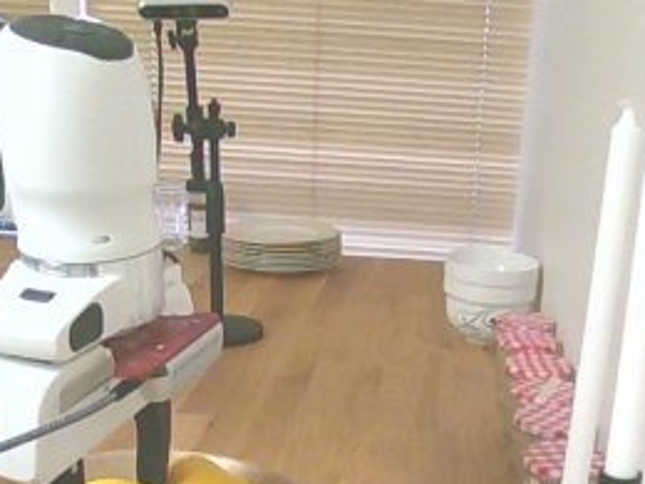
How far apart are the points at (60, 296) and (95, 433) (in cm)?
9.9
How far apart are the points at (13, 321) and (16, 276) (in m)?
0.047
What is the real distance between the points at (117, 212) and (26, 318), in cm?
8.2
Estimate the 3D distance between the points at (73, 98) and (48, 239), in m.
0.085
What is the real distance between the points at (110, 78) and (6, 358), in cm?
17.0
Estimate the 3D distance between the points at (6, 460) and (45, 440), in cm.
2.5
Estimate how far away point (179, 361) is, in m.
0.705
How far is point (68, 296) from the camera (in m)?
0.567
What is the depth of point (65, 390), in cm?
58.8
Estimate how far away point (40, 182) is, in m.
0.553
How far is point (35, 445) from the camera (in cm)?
56.2
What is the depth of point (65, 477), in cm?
61.2
